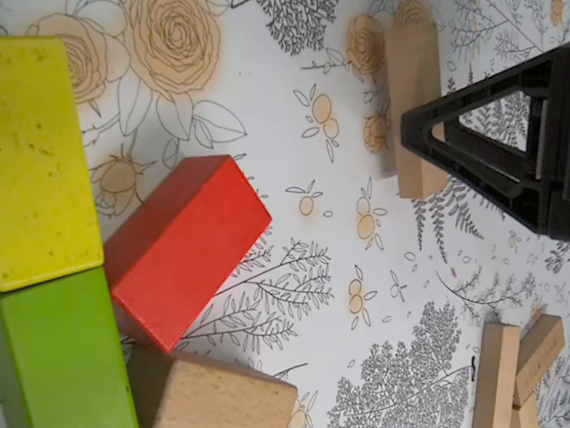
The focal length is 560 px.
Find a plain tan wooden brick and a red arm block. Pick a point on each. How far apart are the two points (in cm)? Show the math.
Plain tan wooden brick: pixel (212, 409), depth ~ 19.0 cm
Red arm block: pixel (179, 244), depth ~ 17.6 cm
Gap in the image plane ~ 5.3 cm
Depth gap = 19.0 - 17.6 = 1.4 cm
Straight-line distance = sqrt(gap in the image plane**2 + depth gap**2) = sqrt(5.3**2 + 1.4**2) = 5.5 cm
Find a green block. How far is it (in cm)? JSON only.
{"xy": [48, 327], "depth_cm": 15.1}
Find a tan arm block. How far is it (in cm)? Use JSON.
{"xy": [498, 347], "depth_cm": 36.0}
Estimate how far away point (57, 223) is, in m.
0.150
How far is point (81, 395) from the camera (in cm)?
15.9
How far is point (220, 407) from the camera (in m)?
0.192
